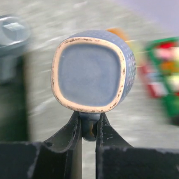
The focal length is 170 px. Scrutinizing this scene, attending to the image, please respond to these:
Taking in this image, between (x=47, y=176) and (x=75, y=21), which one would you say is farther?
(x=75, y=21)

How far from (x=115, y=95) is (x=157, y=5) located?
736 mm

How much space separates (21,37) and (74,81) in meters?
0.246

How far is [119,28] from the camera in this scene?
0.628m

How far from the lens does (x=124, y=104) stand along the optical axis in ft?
1.851

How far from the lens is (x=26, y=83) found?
1.331 ft

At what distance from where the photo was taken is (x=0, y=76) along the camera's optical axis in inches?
14.80

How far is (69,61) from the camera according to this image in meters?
0.095

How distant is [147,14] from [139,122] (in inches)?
19.20

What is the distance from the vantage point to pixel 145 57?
652 mm

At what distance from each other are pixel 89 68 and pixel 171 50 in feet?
2.472

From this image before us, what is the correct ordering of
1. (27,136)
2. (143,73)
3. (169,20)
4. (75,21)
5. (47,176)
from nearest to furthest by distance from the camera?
(47,176)
(27,136)
(75,21)
(143,73)
(169,20)

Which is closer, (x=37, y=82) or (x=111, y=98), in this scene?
(x=111, y=98)

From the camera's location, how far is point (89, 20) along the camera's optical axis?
554mm

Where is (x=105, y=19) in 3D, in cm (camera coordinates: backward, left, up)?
(-59.6, -5.6, 25.1)

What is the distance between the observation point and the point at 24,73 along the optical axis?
40.7 cm

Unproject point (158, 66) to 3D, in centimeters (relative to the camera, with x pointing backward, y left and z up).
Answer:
(-64.1, -27.2, 9.1)
